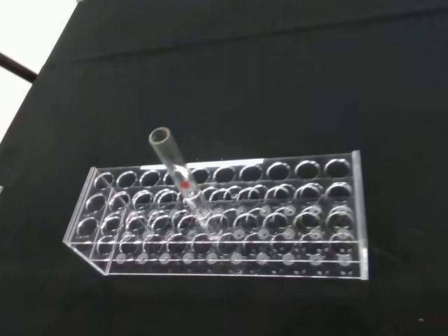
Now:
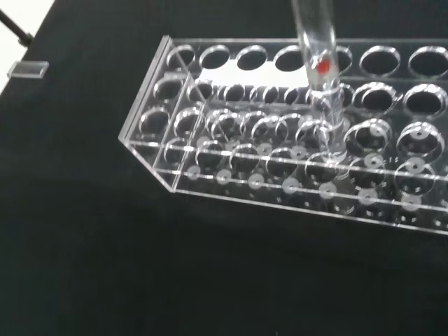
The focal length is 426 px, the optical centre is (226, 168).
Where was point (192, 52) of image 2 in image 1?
[111, 176]
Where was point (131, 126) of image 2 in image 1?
[72, 231]
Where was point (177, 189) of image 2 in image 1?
[109, 272]
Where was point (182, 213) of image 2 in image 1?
[114, 290]
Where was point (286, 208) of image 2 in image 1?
[187, 274]
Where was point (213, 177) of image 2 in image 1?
[135, 260]
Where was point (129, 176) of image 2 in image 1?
[72, 268]
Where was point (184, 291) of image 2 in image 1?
out of view
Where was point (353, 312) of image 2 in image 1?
out of view
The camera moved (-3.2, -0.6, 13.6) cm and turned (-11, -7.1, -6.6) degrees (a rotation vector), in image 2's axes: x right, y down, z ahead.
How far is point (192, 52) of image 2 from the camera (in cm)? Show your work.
Same point in image 1: (111, 176)
Lens distortion: small
Corrected for the turn = (111, 176) rotated by (11, 7.1, 6.6) degrees = (169, 84)
Shift in y = 84 − 52 = 32 px
Pixels from centre = 84 − 168 = -84 px
Depth = (focal length × move down − pixels from centre × move ahead) ÷ shift = (426 × (-0.6) − (-84) × 13.6) ÷ 32 = (-255.6 − (-1142.4)) ÷ 32 = 886.8 ÷ 32 = 27.7 cm
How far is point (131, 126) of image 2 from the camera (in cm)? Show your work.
Same point in image 1: (72, 231)
Lens distortion: small
Corrected for the turn = (72, 231) rotated by (11, 7.1, 6.6) degrees = (129, 134)
Shift in y = 134 − 126 = 8 px, too small to triangulate
Depth ≈ 24.9 cm
